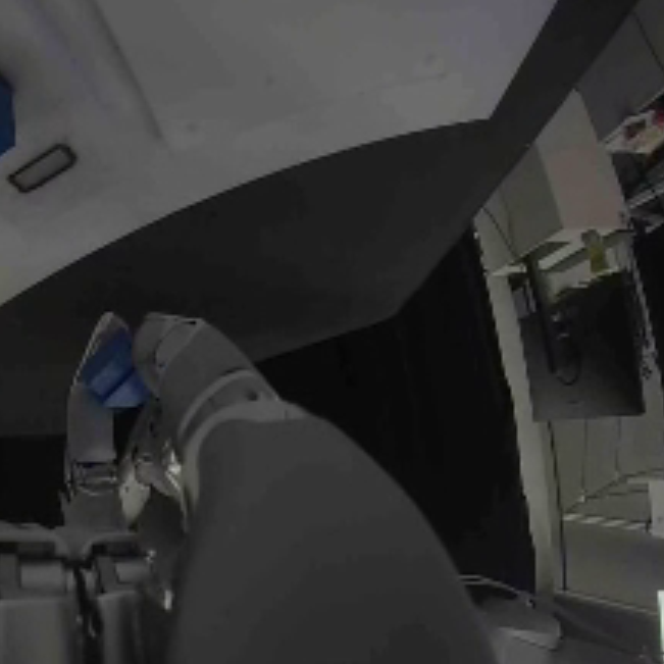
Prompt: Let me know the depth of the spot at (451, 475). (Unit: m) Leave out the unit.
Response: 1.419

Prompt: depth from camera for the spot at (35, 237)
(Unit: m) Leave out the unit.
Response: 0.157

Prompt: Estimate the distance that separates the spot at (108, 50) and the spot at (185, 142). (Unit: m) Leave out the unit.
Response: 0.053

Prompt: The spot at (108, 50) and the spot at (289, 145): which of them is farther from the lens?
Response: spot at (289, 145)

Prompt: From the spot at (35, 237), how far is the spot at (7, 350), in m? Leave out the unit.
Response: 0.140

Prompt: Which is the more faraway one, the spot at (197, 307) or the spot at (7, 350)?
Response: spot at (197, 307)

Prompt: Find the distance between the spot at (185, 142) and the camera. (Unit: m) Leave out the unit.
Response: 0.156

